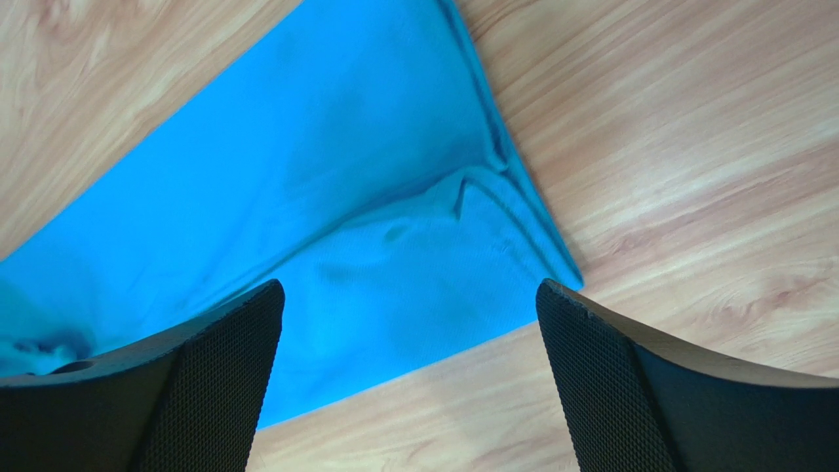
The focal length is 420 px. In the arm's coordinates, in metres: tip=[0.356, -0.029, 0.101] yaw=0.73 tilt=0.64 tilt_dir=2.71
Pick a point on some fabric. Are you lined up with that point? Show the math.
Fabric: pixel (330, 179)
Where the gripper would land if lowered vertically: (460, 221)
Error right in the picture: about -0.075 m
Error up in the picture: about 0.020 m
Picture right, in the arm's axes = (cos(yaw), sin(yaw)) = (cos(0.73), sin(0.73)) = (0.745, 0.667)
Picture up, in the arm's axes = (-sin(yaw), cos(yaw)) = (-0.667, 0.745)
Move = error right * picture right + error up * picture up = -0.075 * (0.745, 0.667) + 0.020 * (-0.667, 0.745) = (-0.069, -0.035) m
Target = tip + move = (0.356, -0.029) + (-0.069, -0.035) = (0.287, -0.064) m
Distance to move = sqrt((-0.069)^2 + (-0.035)^2) = 0.077 m
Lined up (within 0.02 m)? 0.077 >= 0.02, so no
